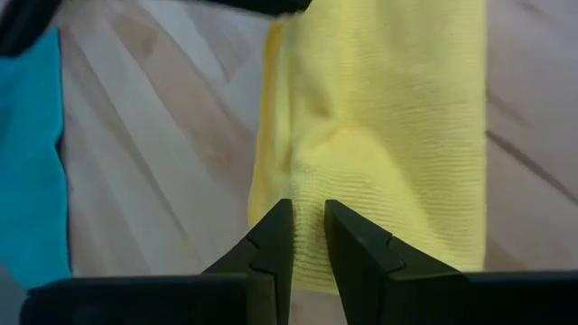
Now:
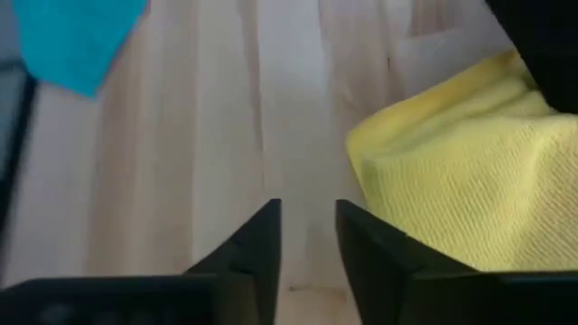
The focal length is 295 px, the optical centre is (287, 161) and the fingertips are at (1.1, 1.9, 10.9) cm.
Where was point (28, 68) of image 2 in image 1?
[15, 279]
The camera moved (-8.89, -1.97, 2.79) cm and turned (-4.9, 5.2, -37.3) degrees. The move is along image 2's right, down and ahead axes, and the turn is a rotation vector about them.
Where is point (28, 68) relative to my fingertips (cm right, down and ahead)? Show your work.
Same point in image 1: (15, 279)
Lens distortion: small
With the camera's turn undone = (15, 279) rotated by (4.9, -5.2, 37.3) degrees = (-47, 49)
Shift in x = -47 - 28 = -75 px
Pixels from centre = -47 - 287 = -334 px
Depth = (focal length * move right - pixels from centre * move ahead) / shift = (295 * (-8.89) - (-334) * 2.79) / (-75) = (-2622.55 - (-931.86)) / (-75) = -1690.69 / (-75) = 22.5 cm
Right of the camera: about -20.0 cm
Down from the camera: about -7.3 cm
Offset = (right, down, depth) - fingertips = (-20.0, -7.3, 22.5) - (1.1, 1.9, 10.9) = (-21.1, -9.2, 11.6) cm
Between the fingers? no
